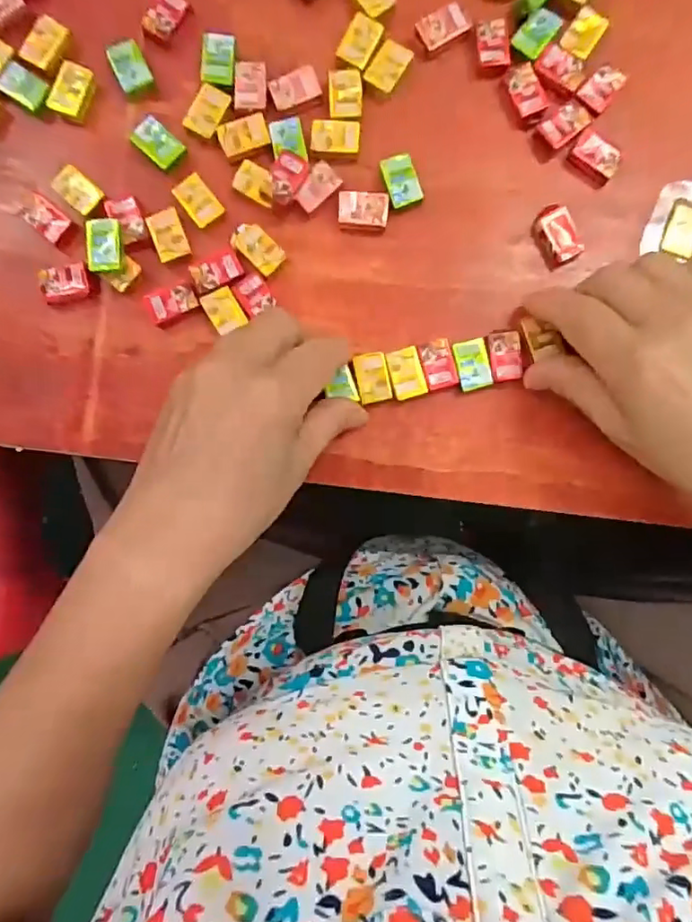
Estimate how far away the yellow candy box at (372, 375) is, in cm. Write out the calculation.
Opposite edges: (366, 352), (377, 403)
Real span ≈ 2.7 cm
Span in the image = √((377 − 366)² + (403 − 352)²) = 52 px
Focal length ≈ 570 px
Depth = focal length × real span / span in the image = 570 × 2.7 / 52 = 29.6 cm
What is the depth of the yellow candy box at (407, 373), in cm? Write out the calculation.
Opposite edges: (399, 349), (413, 398)
Real span ≈ 2.6 cm
Span in the image = √((413 − 399)² + (398 − 349)²) = 51 px
Depth = focal length × real span / span in the image = 570 × 2.6 / 51 = 29.1 cm
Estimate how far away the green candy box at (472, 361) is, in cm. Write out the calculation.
Opposite edges: (468, 340), (479, 389)
Real span ≈ 2.6 cm
Span in the image = √((479 − 468)² + (389 − 340)²) = 50 px
Depth = focal length × real span / span in the image = 570 × 2.6 / 50 = 29.6 cm
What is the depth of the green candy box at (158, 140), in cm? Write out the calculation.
Opposite edges: (136, 124), (178, 164)
Real span ≈ 3.0 cm
Span in the image = √((178 − 136)² + (164 − 124)²) = 58 px
Depth = focal length × real span / span in the image = 570 × 3.0 / 58 = 29.5 cm
